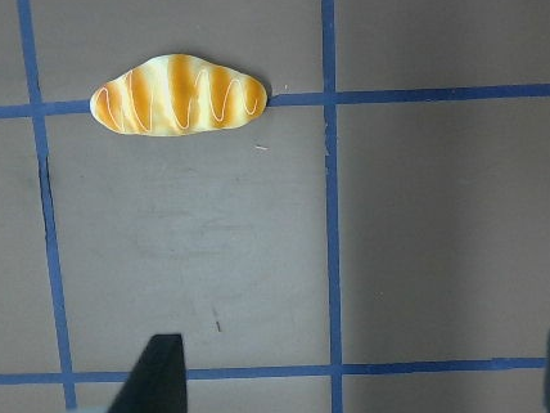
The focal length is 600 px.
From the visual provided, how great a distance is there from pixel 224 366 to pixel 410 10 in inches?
13.53

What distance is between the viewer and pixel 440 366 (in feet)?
1.738

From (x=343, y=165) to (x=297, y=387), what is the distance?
206mm

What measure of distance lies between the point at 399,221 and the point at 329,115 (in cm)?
10.8

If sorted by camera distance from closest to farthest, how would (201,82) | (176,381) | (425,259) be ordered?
(176,381) → (201,82) → (425,259)

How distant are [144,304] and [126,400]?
437mm

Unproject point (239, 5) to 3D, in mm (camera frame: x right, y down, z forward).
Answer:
(-28, -159, 478)

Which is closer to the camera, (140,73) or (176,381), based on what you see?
(176,381)

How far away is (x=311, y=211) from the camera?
509 mm

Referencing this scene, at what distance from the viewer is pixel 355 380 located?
539 millimetres

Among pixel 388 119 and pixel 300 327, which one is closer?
pixel 388 119

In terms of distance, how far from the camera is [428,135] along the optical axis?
48.7cm

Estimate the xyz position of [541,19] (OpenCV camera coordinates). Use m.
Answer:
(0.211, -0.148, 0.460)

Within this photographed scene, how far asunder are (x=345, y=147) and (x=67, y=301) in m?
0.278

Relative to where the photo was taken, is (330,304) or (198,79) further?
(330,304)

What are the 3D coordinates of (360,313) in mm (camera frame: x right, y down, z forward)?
(75, 94, 525)

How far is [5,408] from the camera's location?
0.573 metres

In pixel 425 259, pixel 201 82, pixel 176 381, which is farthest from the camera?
pixel 425 259

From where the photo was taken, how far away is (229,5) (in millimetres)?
478

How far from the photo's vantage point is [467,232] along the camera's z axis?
0.502m

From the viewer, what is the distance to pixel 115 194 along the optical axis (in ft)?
1.707

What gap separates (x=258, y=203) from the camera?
51.2 cm

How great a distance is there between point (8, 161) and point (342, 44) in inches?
11.59
